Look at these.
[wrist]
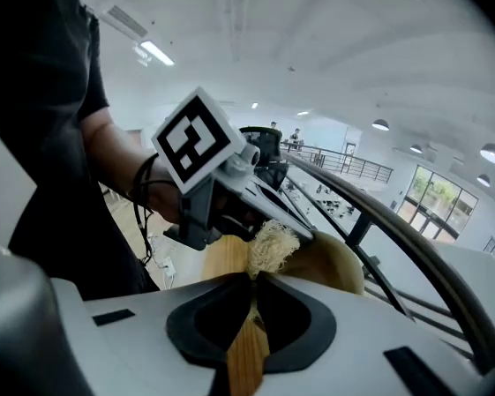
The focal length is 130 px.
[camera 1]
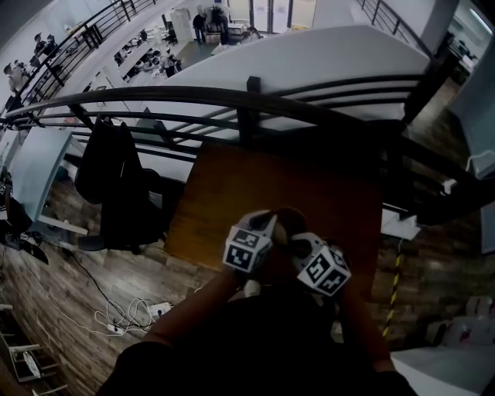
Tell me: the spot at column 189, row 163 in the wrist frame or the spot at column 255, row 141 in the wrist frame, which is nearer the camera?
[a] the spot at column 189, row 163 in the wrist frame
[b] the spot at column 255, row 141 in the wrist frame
[a] the spot at column 189, row 163 in the wrist frame
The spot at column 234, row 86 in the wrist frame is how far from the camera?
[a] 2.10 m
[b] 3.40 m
[b] 3.40 m
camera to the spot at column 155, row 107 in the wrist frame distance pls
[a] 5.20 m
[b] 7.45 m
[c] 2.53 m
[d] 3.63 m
[d] 3.63 m
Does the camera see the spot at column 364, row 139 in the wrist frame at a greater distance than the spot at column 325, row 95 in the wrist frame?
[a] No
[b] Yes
[b] Yes
